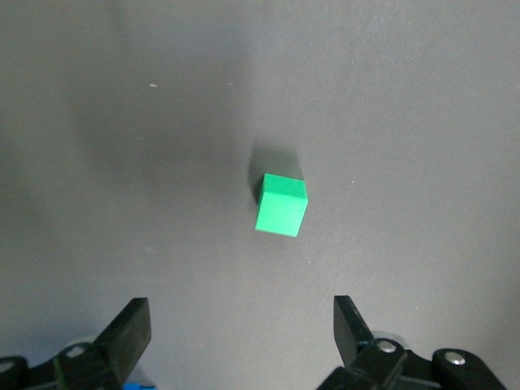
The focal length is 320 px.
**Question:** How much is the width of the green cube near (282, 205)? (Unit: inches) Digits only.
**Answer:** 1.4

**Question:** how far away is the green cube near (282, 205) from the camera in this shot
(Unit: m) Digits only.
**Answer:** 0.246

